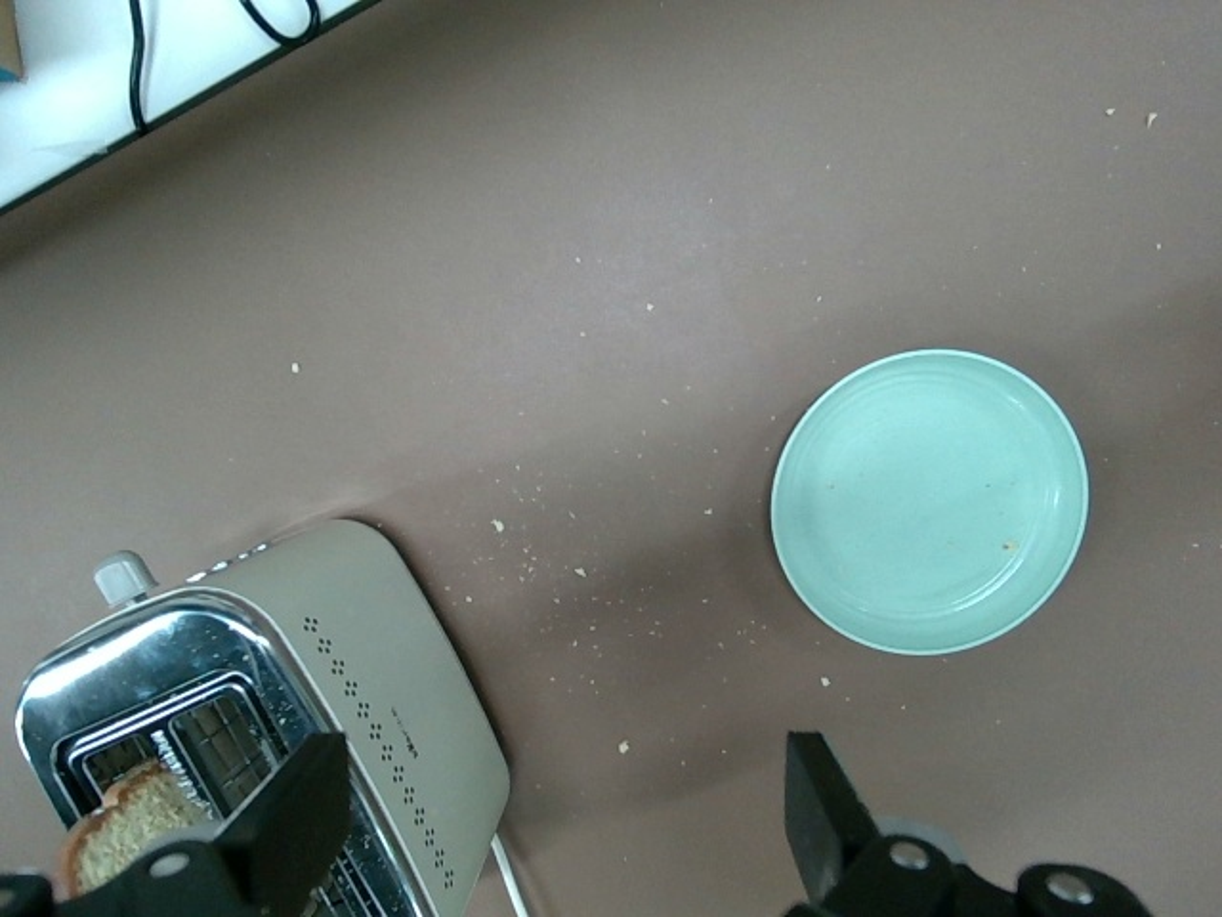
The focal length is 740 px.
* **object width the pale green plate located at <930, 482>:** 199 mm.
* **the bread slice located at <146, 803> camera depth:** 357 mm.
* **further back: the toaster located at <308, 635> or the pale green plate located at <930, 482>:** The pale green plate.
